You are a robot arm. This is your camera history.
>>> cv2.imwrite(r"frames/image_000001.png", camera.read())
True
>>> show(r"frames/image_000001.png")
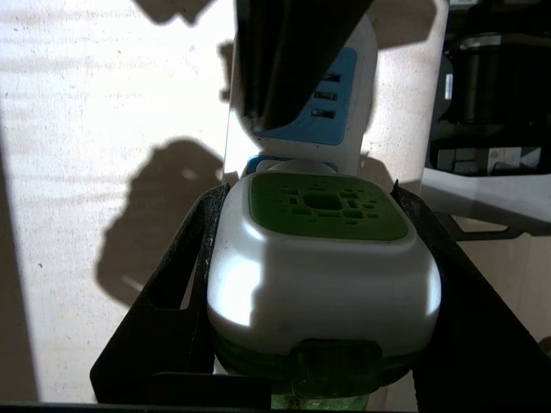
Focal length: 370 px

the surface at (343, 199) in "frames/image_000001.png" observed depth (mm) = 96
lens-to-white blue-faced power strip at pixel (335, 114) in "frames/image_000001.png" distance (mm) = 127
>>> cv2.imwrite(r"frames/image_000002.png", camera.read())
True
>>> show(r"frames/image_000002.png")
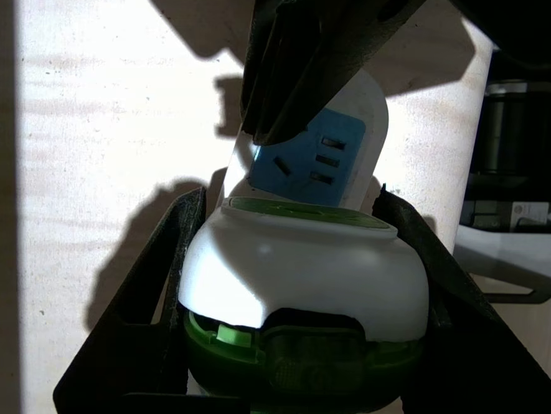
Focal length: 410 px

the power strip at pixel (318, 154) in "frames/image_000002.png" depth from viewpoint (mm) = 136
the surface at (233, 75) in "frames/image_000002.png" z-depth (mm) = 174
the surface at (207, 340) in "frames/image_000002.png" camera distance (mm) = 80
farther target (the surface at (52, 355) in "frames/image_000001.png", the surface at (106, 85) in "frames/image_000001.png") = surface at (52, 355) in "frames/image_000001.png"
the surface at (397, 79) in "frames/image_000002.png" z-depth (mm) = 173
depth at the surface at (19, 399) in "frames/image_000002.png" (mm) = 197
